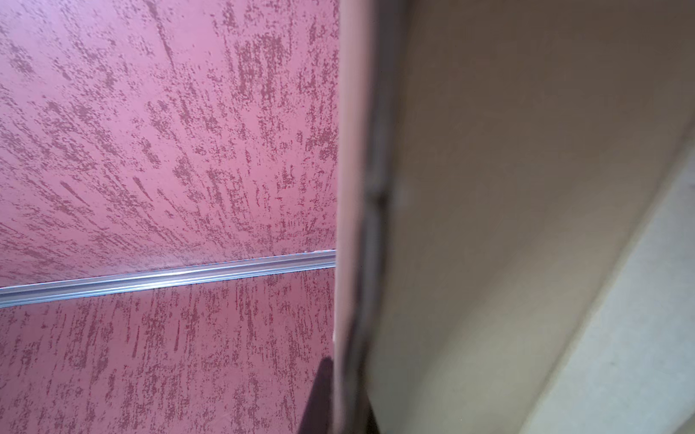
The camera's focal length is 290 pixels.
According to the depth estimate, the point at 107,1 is 21 cm from the camera.
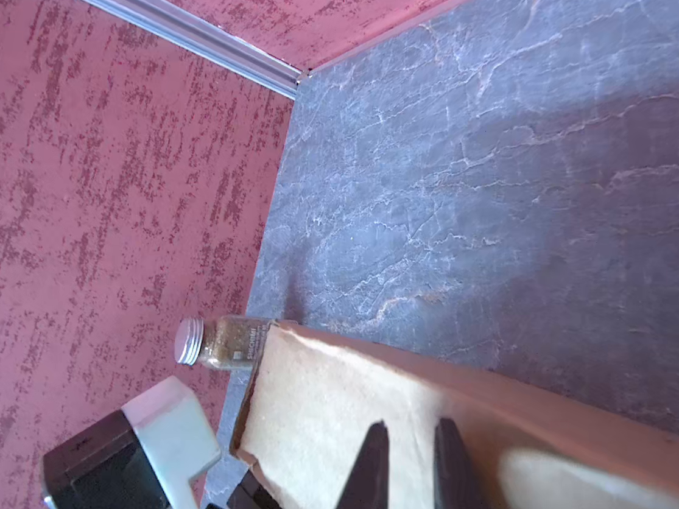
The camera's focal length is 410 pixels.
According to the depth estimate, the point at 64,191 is 57 cm from the camera.
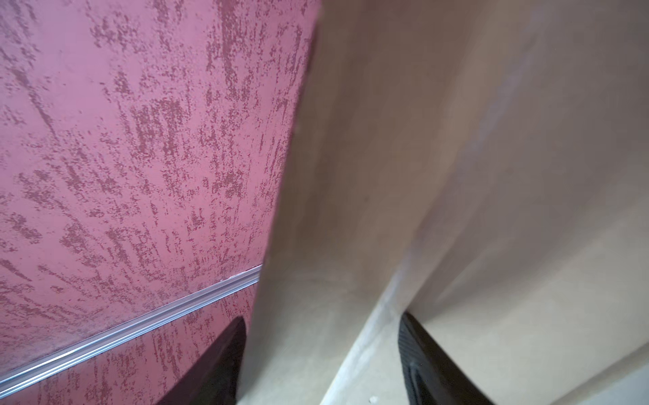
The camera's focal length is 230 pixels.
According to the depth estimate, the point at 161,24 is 19 cm from the camera.
